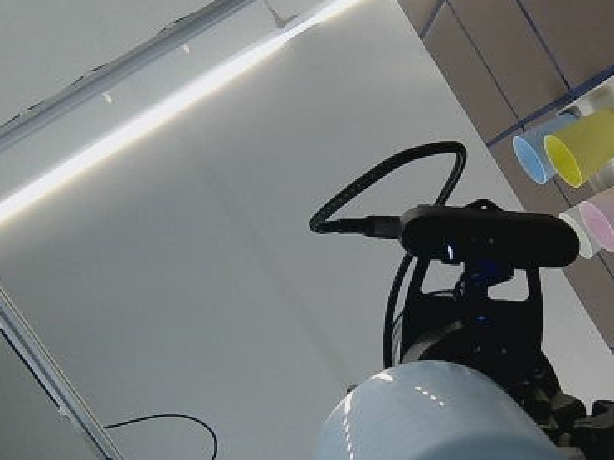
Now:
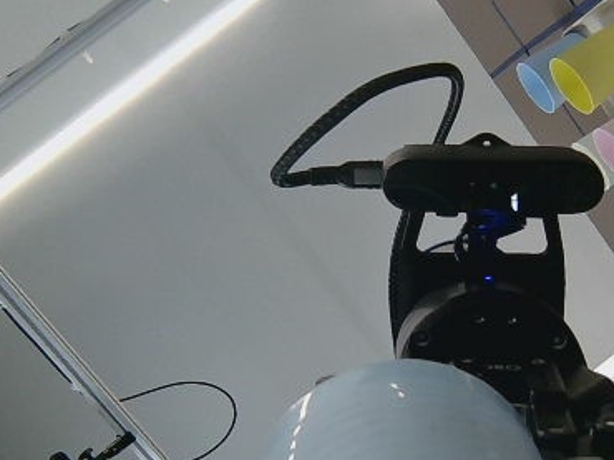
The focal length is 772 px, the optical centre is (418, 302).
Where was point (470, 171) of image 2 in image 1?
moved
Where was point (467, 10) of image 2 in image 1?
[469, 84]
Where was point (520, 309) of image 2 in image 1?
moved
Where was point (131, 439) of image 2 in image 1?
out of view
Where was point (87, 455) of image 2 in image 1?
out of view
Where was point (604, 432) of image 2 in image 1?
moved
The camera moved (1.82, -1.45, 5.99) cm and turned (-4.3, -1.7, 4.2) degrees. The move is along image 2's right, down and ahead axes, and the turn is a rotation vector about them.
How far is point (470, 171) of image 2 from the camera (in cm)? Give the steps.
Same point in image 1: it moved, so can't triangulate
Estimated depth: about 30.9 cm
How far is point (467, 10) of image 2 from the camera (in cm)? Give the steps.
Same point in image 1: (469, 84)
Lens distortion: small
With the camera's turn undone = (469, 84) rotated by (4.3, 1.7, -4.2) degrees = (475, 15)
Shift in x = 475 - 467 = 8 px, too small to triangulate
Estimated depth: about 128.5 cm
